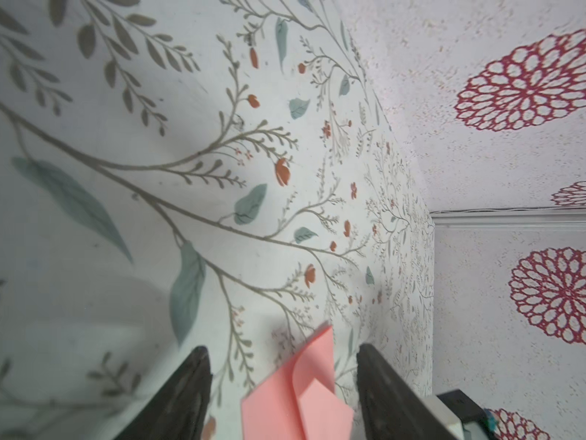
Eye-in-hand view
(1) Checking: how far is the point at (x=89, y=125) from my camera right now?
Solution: 7.8cm
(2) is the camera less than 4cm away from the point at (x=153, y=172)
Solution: no
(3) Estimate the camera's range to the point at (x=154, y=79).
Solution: 9.5cm
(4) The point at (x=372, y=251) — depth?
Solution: 29.4cm
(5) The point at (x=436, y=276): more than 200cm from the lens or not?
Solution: no
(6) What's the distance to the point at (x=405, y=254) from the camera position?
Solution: 43.2cm
